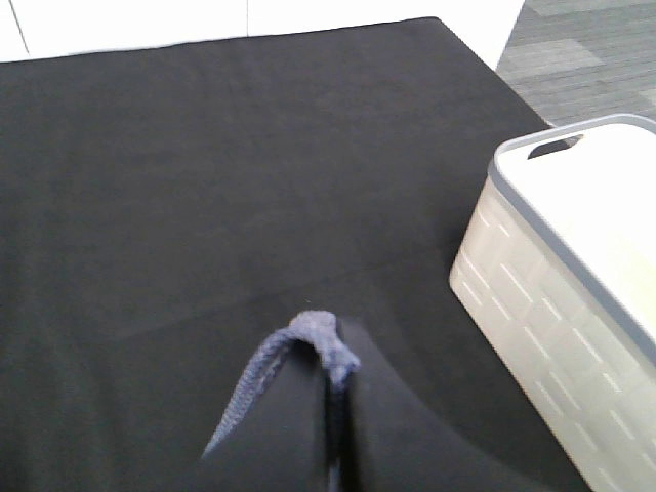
Could you estimate how far point [586, 48] is from the camera (mm)? Answer in a sentence.
Looking through the camera, point [586, 48] is about 2586 mm away.
What is the depth value of point [336, 129] (mm)? Answer in a sentence.
Seen from the camera, point [336, 129] lies at a depth of 849 mm.
Which is the more faraway one, point [398, 453] or point [418, 170]? Answer in a sentence.
Between point [398, 453] and point [418, 170], the object deeper in the scene is point [418, 170].
depth of point [36, 148]
Give it in mm. Answer in a sentence.
Seen from the camera, point [36, 148] lies at a depth of 743 mm.
